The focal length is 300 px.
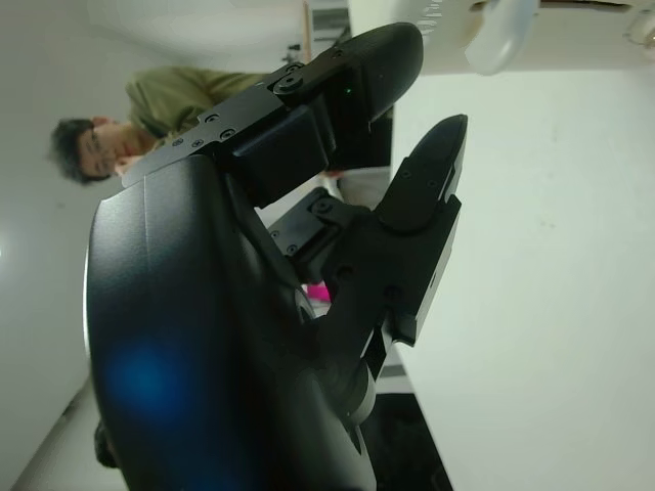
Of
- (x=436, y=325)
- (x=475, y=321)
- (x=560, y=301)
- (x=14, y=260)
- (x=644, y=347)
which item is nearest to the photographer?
(x=644, y=347)

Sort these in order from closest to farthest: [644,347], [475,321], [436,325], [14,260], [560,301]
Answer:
[644,347]
[560,301]
[475,321]
[436,325]
[14,260]

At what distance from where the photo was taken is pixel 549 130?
238 millimetres

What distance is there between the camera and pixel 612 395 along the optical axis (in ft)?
0.675

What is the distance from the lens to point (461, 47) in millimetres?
127

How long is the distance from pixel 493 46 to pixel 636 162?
146 mm

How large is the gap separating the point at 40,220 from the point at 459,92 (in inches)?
121.89

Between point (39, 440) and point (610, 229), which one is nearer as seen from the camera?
point (610, 229)

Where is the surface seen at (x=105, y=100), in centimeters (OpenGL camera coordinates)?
(-198.6, 127.1, -280.5)

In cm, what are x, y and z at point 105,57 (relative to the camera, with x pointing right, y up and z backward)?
(-198.5, 167.0, -278.9)

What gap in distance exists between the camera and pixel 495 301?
338mm

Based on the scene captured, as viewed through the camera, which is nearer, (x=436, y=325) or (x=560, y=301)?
(x=560, y=301)

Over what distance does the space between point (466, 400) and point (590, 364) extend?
26.1 cm

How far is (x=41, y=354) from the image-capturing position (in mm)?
2391

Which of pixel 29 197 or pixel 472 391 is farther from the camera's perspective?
pixel 29 197

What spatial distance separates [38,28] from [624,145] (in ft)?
11.623

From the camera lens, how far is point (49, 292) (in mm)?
2437

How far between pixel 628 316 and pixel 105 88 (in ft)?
12.137

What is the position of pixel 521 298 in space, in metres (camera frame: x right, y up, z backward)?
(0.196, -0.059, -0.294)

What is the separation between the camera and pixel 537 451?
29.2 cm

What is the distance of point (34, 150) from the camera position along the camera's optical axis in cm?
231.0

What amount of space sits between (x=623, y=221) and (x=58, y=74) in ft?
11.542

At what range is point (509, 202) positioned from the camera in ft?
0.965
